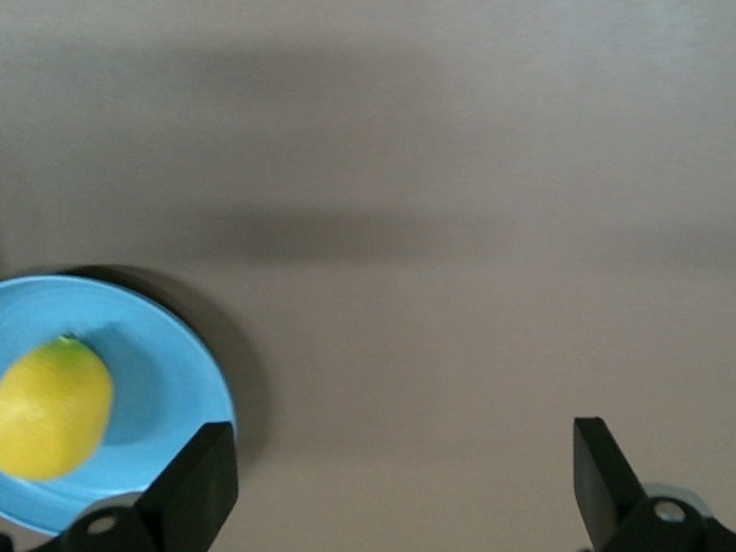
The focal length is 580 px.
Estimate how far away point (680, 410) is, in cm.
40.8
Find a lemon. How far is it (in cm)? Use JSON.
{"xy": [49, 408], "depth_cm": 32.9}
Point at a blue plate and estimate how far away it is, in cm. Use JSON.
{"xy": [171, 389], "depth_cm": 38.3}
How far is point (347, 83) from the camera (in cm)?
33.9
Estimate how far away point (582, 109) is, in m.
0.345
